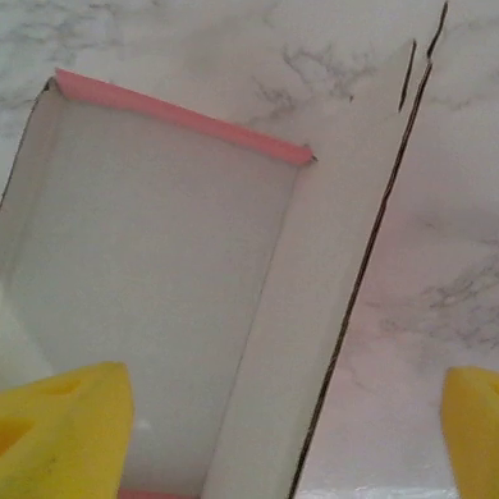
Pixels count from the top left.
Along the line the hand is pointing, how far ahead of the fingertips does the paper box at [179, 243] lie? Approximately 16 centimeters.
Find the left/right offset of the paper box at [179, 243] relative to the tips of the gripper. Roughly 6 centimeters left.
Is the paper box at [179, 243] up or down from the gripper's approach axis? It's down in the gripper's frame.
